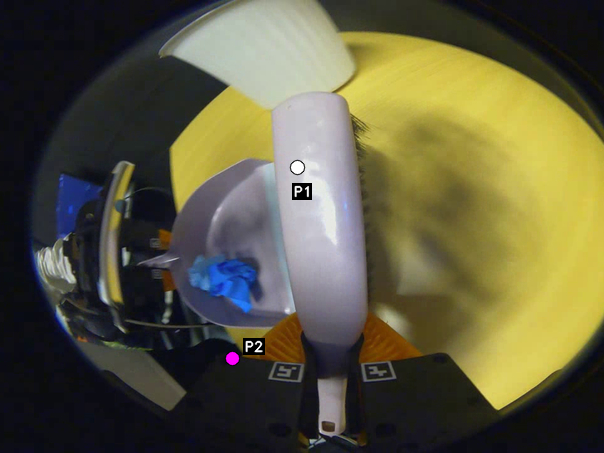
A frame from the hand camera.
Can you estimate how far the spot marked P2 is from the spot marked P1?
Roughly 101 millimetres in a straight line.

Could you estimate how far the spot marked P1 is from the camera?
Maybe 88 millimetres.

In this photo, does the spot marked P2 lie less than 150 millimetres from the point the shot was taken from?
yes

